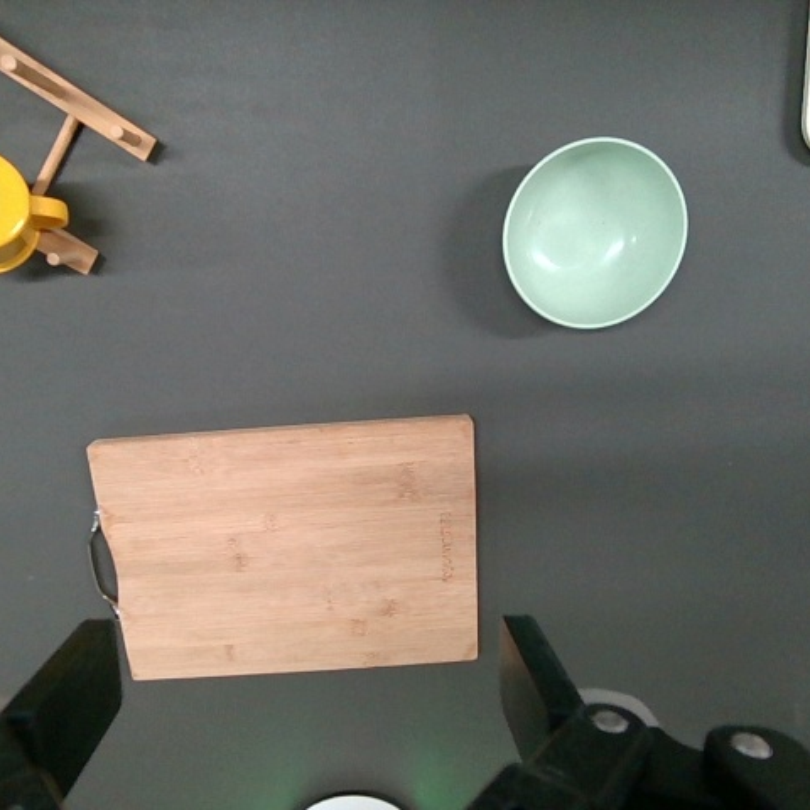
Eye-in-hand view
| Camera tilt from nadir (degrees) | 15 |
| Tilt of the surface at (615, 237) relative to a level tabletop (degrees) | 19 |
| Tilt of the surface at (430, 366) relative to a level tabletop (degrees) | 0 |
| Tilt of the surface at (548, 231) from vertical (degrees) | 84 |
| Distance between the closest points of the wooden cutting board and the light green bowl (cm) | 10.4 |
